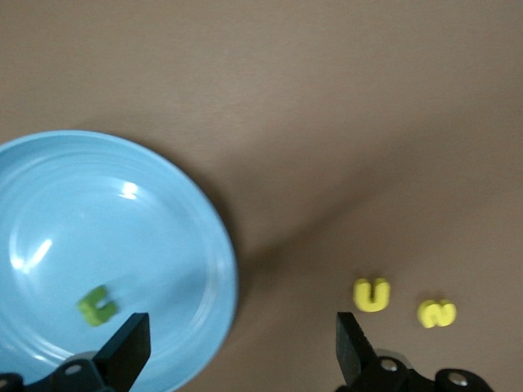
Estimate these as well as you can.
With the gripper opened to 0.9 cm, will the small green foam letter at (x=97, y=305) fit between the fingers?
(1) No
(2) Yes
1
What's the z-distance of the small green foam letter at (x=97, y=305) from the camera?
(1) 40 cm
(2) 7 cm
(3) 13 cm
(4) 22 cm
4
